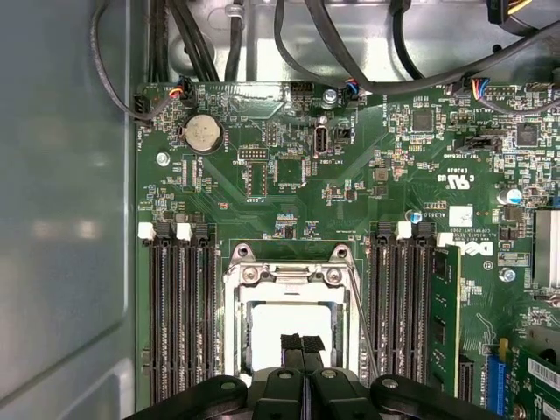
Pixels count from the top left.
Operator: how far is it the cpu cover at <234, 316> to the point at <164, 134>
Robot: Somewhere around 0.111 m.
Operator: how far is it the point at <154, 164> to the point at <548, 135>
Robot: Somewhere around 0.222 m.
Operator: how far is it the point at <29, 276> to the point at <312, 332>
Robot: Somewhere around 0.131 m.
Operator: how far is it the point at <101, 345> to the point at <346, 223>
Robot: Somewhere around 0.141 m.
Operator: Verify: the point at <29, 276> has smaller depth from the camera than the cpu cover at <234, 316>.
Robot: yes
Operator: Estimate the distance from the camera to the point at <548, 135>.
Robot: Roughly 0.191 m from the viewpoint.
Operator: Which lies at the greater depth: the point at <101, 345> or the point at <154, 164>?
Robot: It would be the point at <154, 164>.
